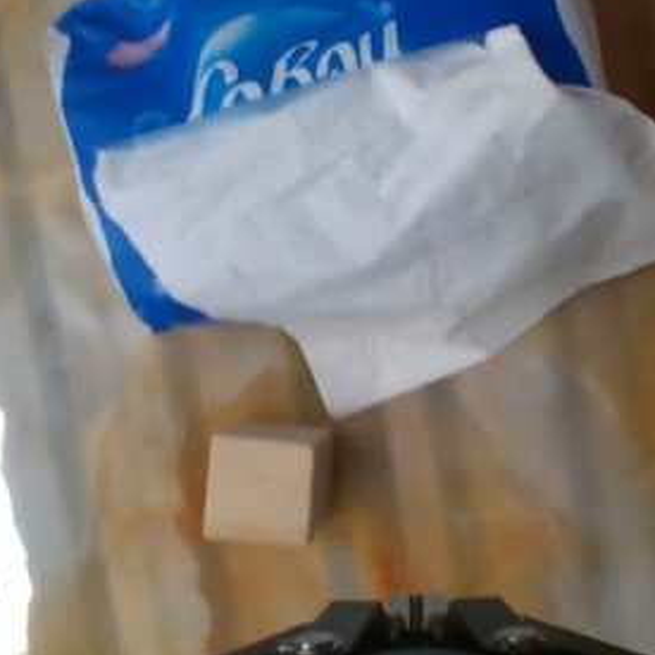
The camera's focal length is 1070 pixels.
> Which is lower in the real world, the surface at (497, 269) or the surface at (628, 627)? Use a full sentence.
The one that's lower is the surface at (628, 627).
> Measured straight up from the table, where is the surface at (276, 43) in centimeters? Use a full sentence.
Measured up from the table, the surface at (276, 43) is at 5.3 centimeters.
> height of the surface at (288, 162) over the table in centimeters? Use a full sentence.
Measured up from the table, the surface at (288, 162) is at 5.5 centimeters.
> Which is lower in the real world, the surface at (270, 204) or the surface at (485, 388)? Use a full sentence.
The one that's lower is the surface at (485, 388).
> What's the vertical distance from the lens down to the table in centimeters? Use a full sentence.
The lens's height over the table is 32.7 centimeters.
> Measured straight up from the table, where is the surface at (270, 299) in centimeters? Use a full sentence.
Measured up from the table, the surface at (270, 299) is at 4.2 centimeters.
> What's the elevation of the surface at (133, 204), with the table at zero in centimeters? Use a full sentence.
Relative to the table, the height of the surface at (133, 204) is 5.5 centimeters.
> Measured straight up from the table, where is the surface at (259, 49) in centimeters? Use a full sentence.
Relative to the table, the height of the surface at (259, 49) is 5.4 centimeters.
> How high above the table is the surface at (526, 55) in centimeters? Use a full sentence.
Relative to the table, the height of the surface at (526, 55) is 5.9 centimeters.
